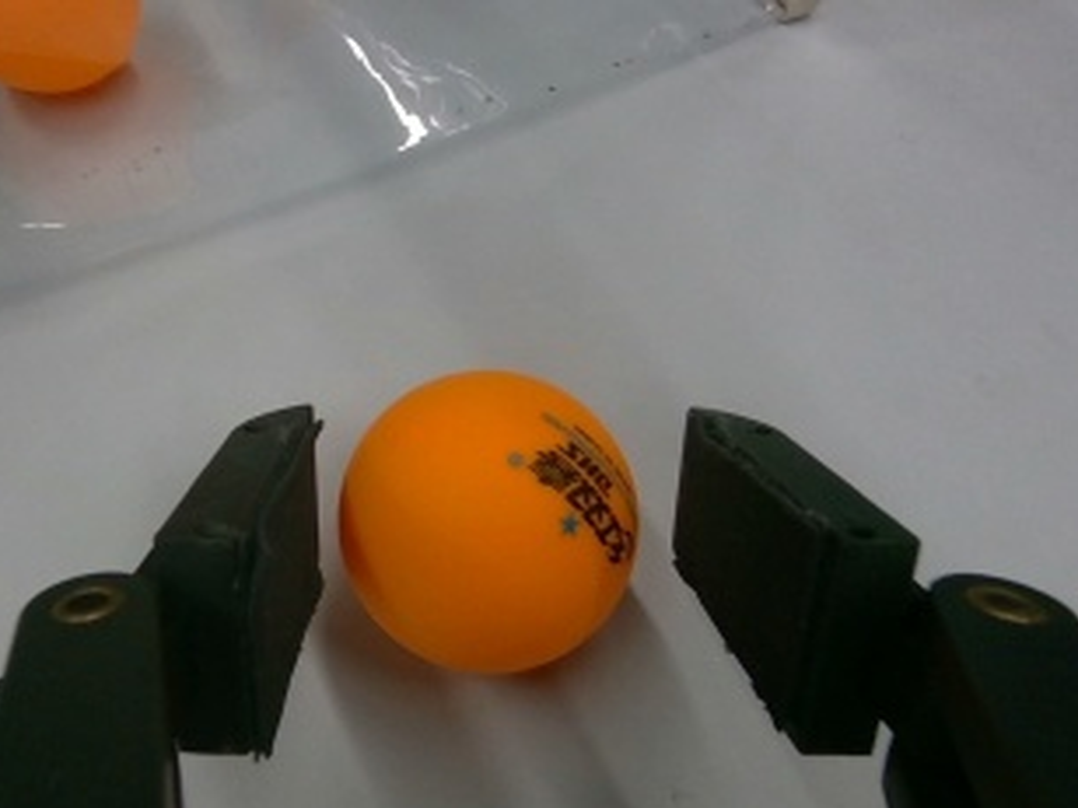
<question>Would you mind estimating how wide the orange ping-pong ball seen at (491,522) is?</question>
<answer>0.035 metres</answer>
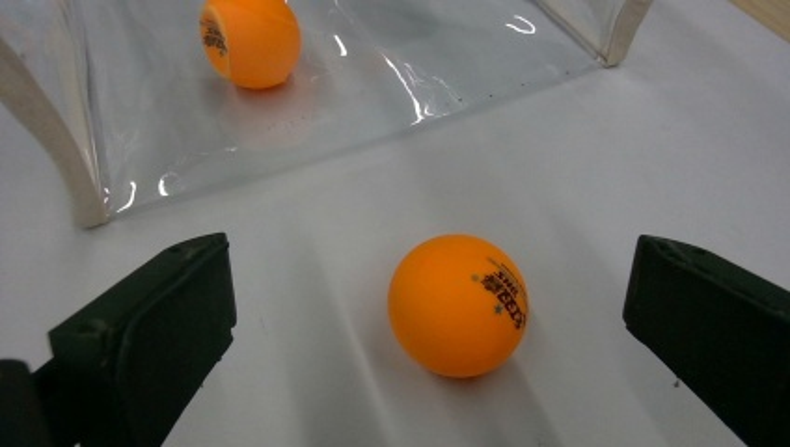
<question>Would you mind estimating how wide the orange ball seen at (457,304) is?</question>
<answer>0.037 metres</answer>
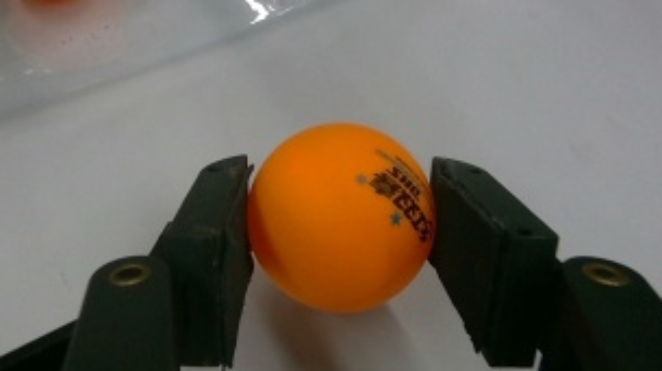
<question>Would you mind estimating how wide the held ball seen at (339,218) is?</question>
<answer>0.034 metres</answer>
